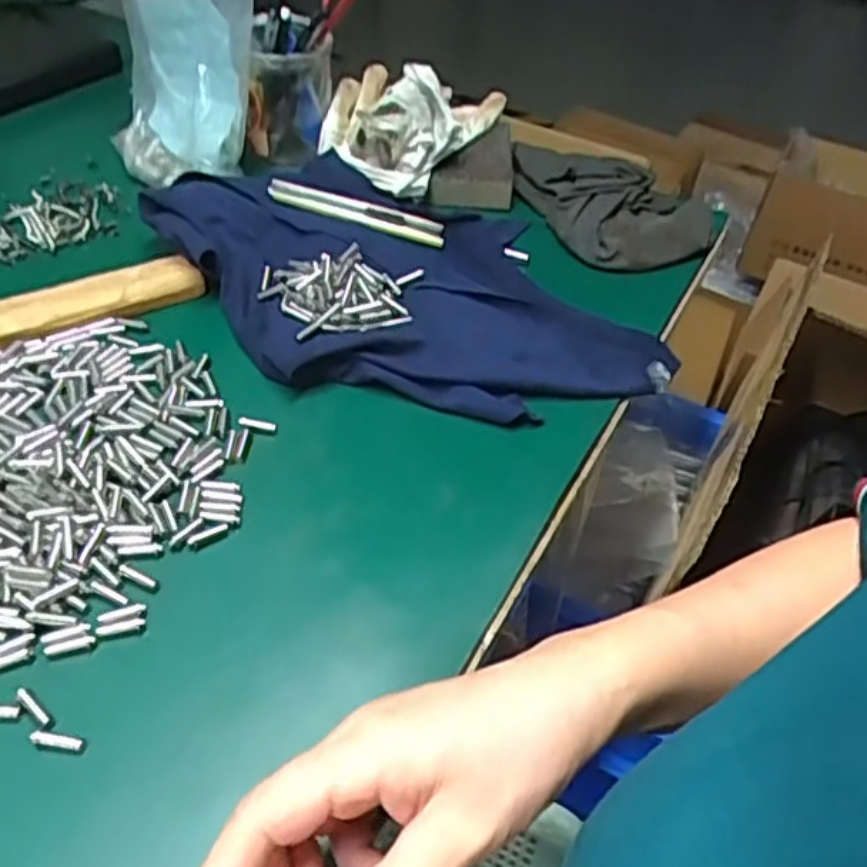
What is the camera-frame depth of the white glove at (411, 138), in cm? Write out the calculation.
Edges: (340, 82), (478, 137)
Real size across the view ≈ 12.3 cm
Size in the image = √((478 - 340)² + (137 - 82)²) = 149 px
Focal length ≈ 830 px
Depth = focal length · real size / size in the image = 830 · 12.3 / 149 = 68.5 cm
